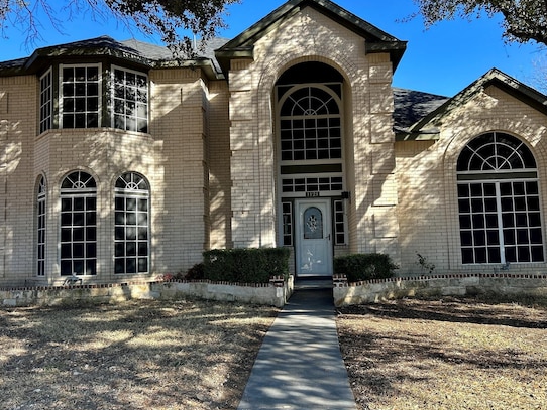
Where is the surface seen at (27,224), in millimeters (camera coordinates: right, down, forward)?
(-6573, 513, 12935)

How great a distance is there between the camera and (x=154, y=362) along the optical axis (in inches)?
225

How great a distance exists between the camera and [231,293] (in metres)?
10.3

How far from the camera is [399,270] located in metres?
11.8

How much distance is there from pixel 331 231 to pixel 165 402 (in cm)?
954

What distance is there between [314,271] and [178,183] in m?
4.51

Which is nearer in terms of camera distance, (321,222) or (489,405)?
(489,405)

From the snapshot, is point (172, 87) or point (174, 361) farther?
point (172, 87)

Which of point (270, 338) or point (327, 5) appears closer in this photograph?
point (270, 338)

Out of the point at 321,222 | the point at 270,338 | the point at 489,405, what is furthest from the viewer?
the point at 321,222

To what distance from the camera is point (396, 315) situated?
8.63 m

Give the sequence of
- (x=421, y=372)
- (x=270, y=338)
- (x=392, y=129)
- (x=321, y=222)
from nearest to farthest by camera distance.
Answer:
(x=421, y=372) → (x=270, y=338) → (x=392, y=129) → (x=321, y=222)

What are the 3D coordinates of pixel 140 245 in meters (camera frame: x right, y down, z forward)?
(-3.46, 1.05, 12.50)

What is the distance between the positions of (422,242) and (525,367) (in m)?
6.89

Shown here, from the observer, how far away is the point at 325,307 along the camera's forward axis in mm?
9488

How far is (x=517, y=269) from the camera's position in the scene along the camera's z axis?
11.8m

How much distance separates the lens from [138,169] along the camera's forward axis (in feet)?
41.5

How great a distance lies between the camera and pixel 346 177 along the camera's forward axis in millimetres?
13413

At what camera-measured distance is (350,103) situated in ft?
39.5

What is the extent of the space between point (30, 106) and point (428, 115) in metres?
10.7

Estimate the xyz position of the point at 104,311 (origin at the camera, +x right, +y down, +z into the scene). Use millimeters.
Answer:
(-3384, 2146, 9620)

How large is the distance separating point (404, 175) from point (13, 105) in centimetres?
1075

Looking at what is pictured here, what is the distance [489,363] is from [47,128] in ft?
38.4
